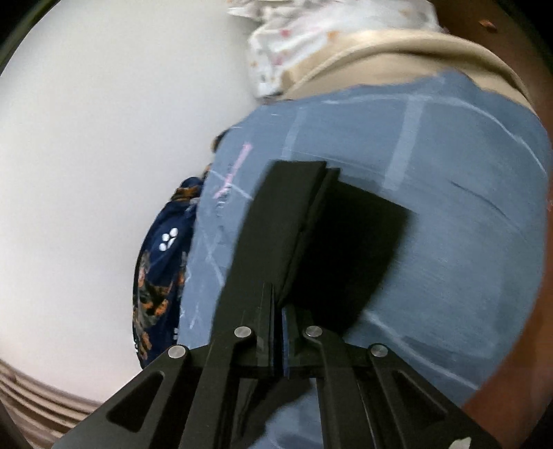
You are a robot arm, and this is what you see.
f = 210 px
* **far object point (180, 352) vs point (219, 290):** Point (219, 290).
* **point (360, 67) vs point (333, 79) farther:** Point (333, 79).
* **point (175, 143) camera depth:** 54.8 cm.
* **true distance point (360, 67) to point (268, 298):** 27.5 cm.
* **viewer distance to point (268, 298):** 10.3 cm.
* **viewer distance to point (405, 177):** 9.1 cm.
